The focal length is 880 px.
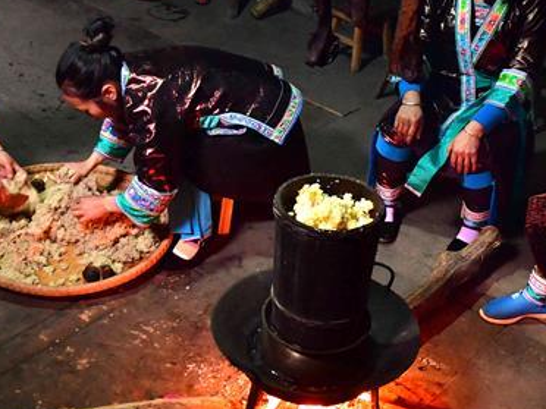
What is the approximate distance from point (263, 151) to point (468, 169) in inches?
43.1

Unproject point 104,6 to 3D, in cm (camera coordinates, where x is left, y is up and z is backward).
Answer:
(162, 190, -839)

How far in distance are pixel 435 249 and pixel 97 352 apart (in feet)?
6.95

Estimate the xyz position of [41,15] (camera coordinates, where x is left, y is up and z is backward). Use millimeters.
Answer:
(2162, 1766, -8118)

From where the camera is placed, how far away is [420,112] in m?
4.92

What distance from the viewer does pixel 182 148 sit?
462 centimetres

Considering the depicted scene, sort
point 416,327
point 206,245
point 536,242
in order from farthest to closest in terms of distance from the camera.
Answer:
1. point 206,245
2. point 536,242
3. point 416,327

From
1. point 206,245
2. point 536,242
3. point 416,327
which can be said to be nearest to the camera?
point 416,327

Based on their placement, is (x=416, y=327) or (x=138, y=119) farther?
(x=138, y=119)

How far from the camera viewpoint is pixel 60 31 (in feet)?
25.7

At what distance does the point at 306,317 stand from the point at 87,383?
1430 mm

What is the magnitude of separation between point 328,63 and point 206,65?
10.1 ft

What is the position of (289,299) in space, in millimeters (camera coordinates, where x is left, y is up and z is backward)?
(-57, -337, -3082)

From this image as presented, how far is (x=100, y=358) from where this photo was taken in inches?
164

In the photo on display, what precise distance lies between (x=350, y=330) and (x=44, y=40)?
5.40 metres

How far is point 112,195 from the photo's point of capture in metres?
4.79

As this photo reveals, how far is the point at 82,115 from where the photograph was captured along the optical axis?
643cm

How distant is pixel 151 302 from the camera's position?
4563 millimetres

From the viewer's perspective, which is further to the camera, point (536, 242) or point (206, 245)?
point (206, 245)

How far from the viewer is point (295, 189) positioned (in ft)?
10.3

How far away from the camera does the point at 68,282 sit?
4475 mm

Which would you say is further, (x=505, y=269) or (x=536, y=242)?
(x=505, y=269)

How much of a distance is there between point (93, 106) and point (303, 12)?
4.50m
